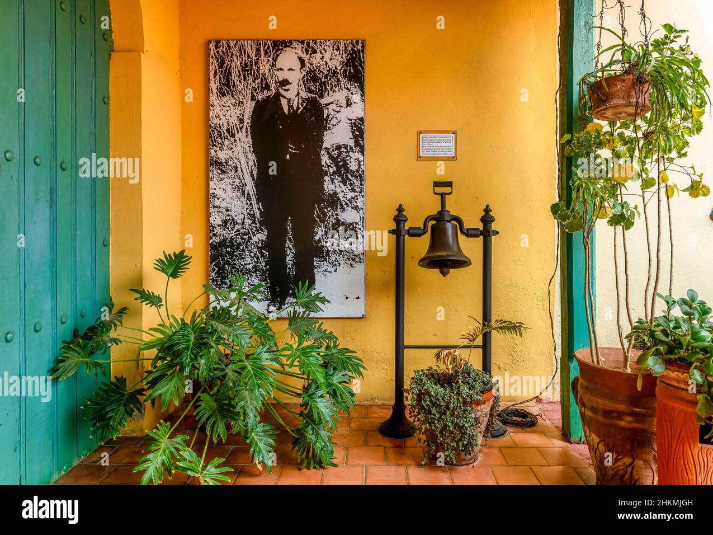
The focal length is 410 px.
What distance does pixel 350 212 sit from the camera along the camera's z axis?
2889 mm

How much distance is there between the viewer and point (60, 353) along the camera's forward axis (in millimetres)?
2009

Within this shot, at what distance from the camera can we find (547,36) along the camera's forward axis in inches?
113

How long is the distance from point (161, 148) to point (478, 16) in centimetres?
233

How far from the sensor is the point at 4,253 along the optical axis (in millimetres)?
1723

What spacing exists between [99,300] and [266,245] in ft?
3.42

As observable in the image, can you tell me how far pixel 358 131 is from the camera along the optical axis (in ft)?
9.43

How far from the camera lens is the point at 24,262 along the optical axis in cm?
183

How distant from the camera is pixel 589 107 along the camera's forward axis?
2.18 metres

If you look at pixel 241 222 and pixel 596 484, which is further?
pixel 241 222

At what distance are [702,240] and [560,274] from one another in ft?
3.73

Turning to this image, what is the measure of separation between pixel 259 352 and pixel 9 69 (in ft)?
5.21

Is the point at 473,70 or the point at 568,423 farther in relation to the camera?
the point at 473,70

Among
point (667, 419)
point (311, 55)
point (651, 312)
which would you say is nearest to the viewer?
point (667, 419)

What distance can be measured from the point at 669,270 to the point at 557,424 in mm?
1349

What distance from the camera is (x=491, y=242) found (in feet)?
9.00

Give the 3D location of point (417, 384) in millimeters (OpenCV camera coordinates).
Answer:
(313, 598, 2126)

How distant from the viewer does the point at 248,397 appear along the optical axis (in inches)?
68.9

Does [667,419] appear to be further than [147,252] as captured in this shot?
No

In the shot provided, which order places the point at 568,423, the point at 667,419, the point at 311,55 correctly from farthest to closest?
the point at 311,55 > the point at 568,423 > the point at 667,419

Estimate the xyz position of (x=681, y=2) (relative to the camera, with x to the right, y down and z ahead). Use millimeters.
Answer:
(2189, -1781, 2782)

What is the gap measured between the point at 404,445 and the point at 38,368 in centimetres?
185

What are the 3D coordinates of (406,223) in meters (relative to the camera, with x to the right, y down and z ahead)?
(0.35, -0.31, 2.90)
